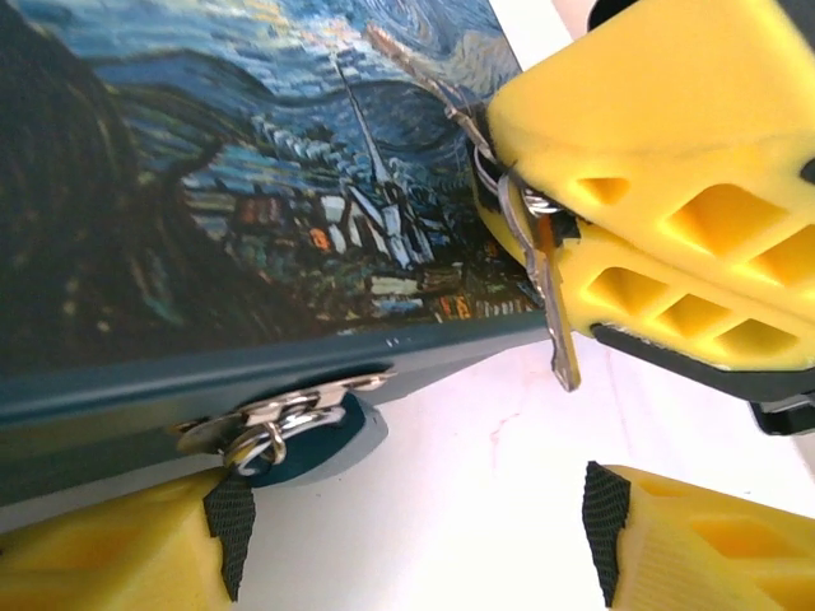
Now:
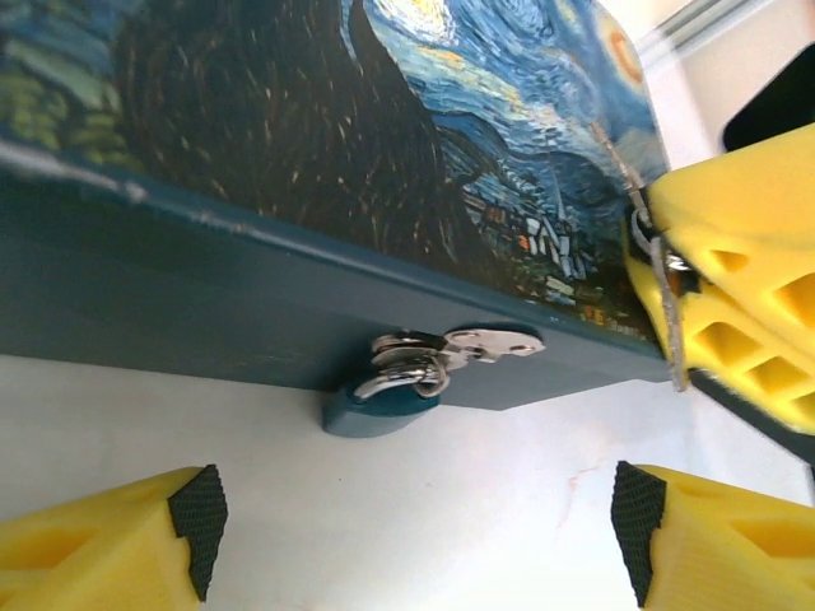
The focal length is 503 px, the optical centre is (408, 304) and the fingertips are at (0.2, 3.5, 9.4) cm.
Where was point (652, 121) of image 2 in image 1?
[490, 20]
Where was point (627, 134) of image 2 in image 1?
[462, 40]
